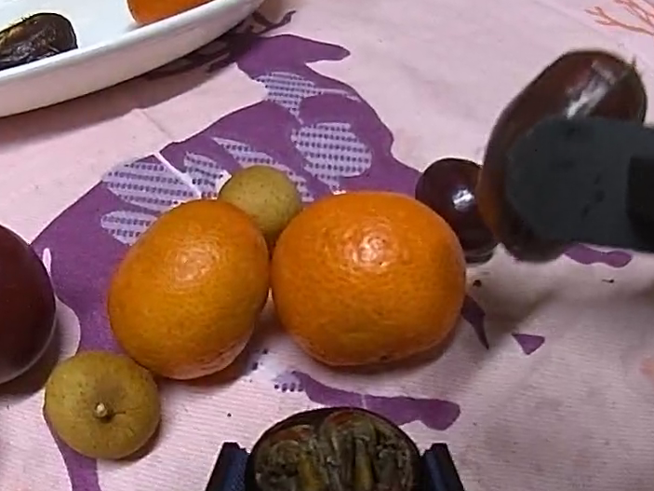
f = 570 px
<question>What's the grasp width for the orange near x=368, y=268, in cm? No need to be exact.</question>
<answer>approx. 4 centimetres</answer>
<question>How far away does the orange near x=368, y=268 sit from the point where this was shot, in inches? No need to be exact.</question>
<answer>approx. 5 inches</answer>
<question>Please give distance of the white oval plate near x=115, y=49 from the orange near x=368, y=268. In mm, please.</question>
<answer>approx. 127 millimetres</answer>
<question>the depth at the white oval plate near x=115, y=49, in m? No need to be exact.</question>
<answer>approx. 0.17 metres</answer>
